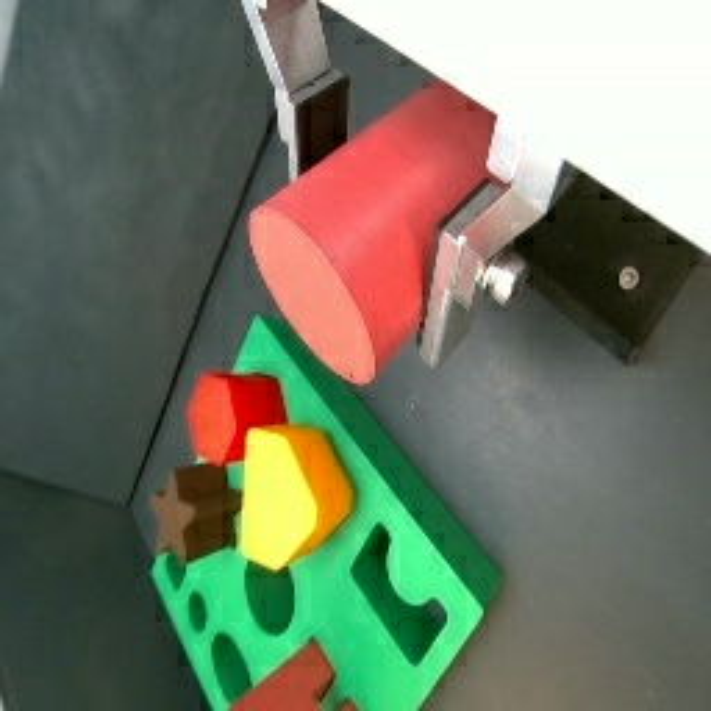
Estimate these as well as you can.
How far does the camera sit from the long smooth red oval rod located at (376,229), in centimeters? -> Roughly 12.5 cm
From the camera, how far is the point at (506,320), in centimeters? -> Roughly 29.5 cm
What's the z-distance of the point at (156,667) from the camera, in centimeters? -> Roughly 43.2 cm
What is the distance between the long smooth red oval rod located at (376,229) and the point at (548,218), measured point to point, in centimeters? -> Roughly 19.8 cm
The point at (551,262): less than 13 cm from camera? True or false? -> False
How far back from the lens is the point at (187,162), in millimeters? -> Roughly 407 mm
